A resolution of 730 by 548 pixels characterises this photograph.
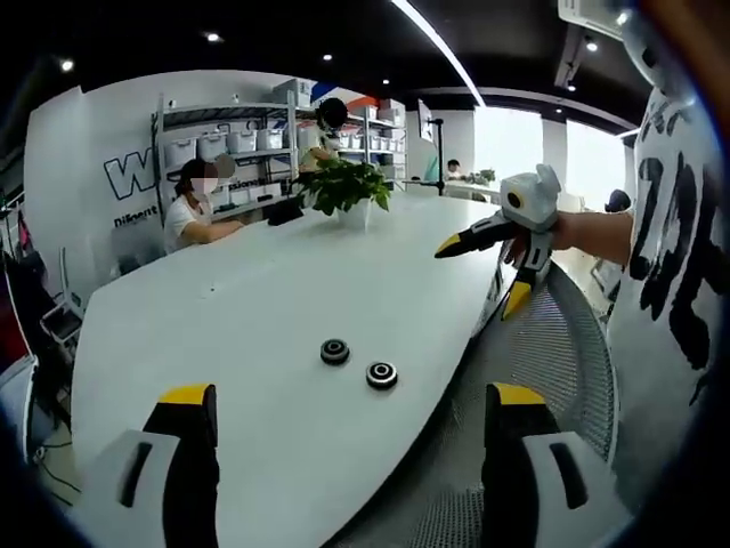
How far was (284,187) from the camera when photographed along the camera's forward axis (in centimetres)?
276.9

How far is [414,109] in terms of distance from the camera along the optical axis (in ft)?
15.244

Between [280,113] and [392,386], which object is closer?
[392,386]

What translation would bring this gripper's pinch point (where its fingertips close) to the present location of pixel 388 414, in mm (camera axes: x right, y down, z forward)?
(31, 113, 153)

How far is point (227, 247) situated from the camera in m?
0.894

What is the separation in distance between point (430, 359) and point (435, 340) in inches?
1.78

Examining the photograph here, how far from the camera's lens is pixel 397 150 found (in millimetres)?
4070

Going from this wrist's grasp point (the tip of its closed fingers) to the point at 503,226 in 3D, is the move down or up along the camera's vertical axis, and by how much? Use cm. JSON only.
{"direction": "up", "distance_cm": 13.6}

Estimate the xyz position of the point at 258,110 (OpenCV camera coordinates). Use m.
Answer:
(-1.128, -1.849, 2.008)

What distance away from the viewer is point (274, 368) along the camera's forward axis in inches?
13.42

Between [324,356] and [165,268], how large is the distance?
2.716 ft

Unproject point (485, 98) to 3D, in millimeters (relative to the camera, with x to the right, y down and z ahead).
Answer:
(2674, -3856, 3596)

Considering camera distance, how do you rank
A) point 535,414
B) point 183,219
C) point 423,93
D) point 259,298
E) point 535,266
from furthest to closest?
point 423,93
point 183,219
point 259,298
point 535,266
point 535,414

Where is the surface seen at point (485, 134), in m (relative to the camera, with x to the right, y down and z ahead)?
(2.695, -3.121, 4.042)

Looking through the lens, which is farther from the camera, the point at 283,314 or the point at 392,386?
the point at 283,314

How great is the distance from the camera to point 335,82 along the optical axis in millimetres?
3063

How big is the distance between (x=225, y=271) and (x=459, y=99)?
5.785 metres

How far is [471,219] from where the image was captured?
3.696ft

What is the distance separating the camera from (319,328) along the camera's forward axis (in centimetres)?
43.1

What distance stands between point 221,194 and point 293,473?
2538 mm

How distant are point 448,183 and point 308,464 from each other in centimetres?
367.5

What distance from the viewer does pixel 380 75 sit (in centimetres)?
337.0

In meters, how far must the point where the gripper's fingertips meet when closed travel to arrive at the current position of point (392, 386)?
0.218

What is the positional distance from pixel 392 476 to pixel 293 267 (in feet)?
1.915

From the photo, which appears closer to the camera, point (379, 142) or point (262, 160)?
point (262, 160)

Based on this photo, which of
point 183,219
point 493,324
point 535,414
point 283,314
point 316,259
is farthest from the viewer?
point 183,219

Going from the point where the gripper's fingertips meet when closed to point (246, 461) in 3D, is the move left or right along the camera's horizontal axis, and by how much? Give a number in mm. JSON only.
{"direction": "left", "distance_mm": 137}
